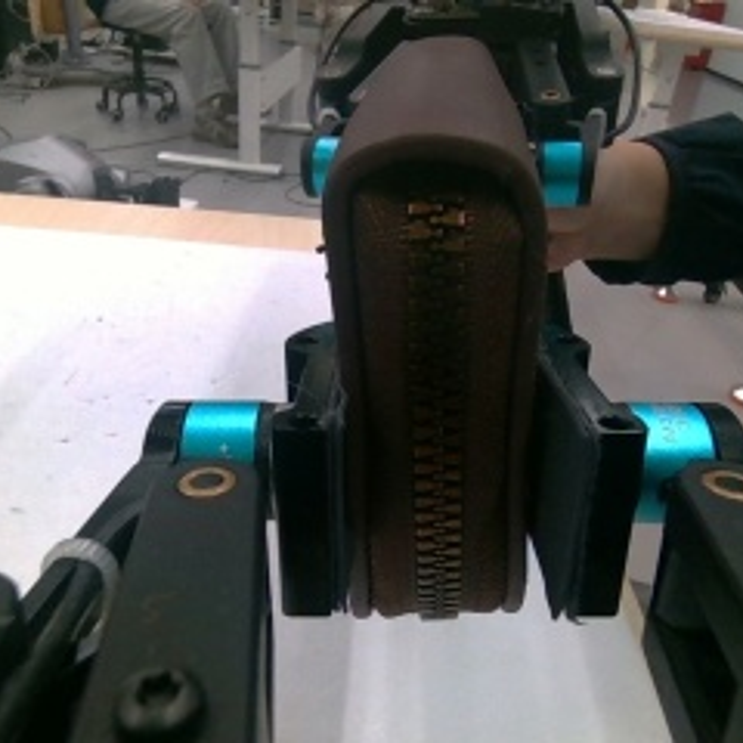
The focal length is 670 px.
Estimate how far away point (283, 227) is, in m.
0.542
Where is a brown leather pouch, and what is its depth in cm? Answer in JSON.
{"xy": [431, 205], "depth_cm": 7.9}
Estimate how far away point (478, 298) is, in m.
0.083
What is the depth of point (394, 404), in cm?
9.0
